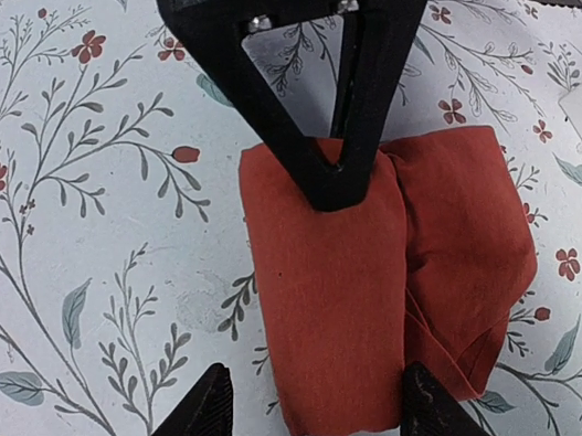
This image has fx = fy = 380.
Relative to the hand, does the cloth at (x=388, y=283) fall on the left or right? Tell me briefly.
The cloth at (x=388, y=283)? right.

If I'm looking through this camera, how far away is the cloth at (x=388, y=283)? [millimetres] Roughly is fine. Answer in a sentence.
It's 109 mm away.

